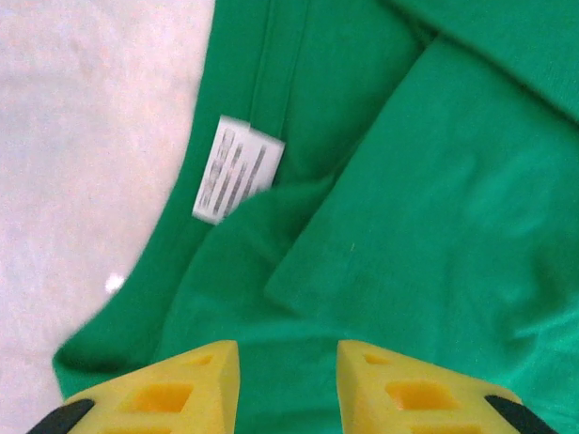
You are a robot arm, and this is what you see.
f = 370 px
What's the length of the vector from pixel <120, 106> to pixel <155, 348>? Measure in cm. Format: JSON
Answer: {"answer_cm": 7.9}
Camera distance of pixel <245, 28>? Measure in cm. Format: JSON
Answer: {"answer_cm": 10.5}
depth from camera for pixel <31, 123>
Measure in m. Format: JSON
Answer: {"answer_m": 0.106}
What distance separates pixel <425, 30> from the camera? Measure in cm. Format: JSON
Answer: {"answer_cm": 10.7}
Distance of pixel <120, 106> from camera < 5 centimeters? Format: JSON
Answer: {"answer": false}
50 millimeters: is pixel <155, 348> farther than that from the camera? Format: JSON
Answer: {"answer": true}
